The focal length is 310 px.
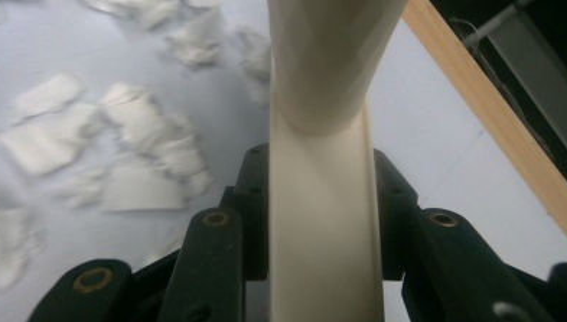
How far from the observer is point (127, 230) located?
0.377 feet

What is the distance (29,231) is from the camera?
0.103m

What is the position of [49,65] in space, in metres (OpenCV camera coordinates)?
(-0.092, -0.038, 0.124)

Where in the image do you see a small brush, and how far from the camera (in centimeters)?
(325,227), 7.7 centimeters

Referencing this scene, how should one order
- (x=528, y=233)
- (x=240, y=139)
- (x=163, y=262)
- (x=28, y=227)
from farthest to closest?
(x=528, y=233) > (x=240, y=139) > (x=28, y=227) > (x=163, y=262)

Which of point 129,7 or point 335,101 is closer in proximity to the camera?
point 335,101

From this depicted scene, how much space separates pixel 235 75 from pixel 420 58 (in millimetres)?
151

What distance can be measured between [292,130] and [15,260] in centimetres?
9.6

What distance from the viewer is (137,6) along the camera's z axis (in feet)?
0.492

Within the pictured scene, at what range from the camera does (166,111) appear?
0.449 ft

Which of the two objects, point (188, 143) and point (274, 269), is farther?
point (188, 143)

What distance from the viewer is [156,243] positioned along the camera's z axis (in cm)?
11.7

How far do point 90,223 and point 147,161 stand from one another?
1.19 inches

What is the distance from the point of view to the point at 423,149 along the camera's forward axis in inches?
7.86

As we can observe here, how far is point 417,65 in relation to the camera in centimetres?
22.8

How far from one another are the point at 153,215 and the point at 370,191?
83 mm

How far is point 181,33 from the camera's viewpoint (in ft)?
0.507

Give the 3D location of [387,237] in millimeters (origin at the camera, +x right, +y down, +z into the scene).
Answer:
(26, 19, 78)
